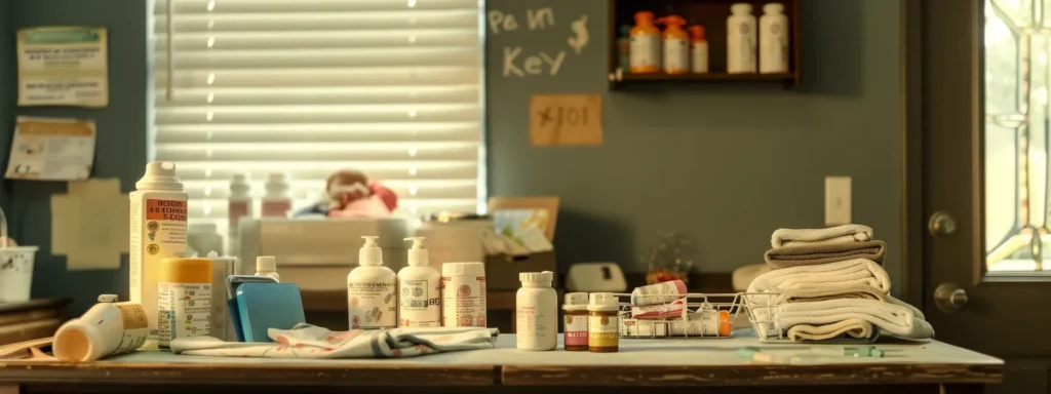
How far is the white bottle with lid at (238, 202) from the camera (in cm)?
312.1
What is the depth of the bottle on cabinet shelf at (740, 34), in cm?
296.7
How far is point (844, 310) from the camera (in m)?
1.50
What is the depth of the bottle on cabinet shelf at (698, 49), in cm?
298.2
